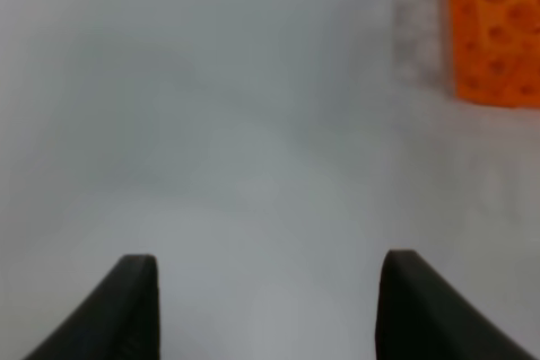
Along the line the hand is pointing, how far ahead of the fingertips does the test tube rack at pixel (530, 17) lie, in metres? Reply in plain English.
The along-axis distance from the fingertips to the test tube rack at pixel (530, 17) works out to 0.331 m.

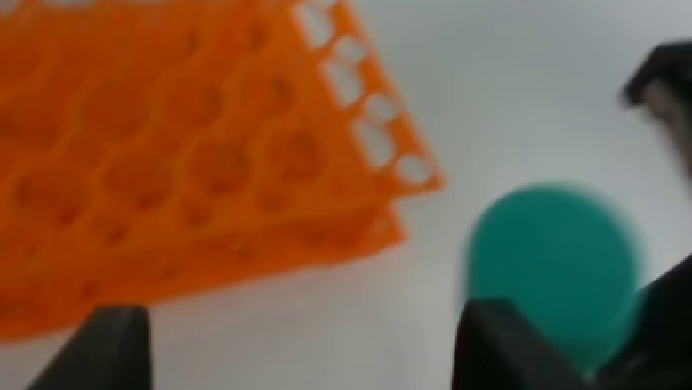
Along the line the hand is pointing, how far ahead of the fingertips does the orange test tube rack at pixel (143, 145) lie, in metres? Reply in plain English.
The along-axis distance from the fingertips to the orange test tube rack at pixel (143, 145) works out to 0.296 m.

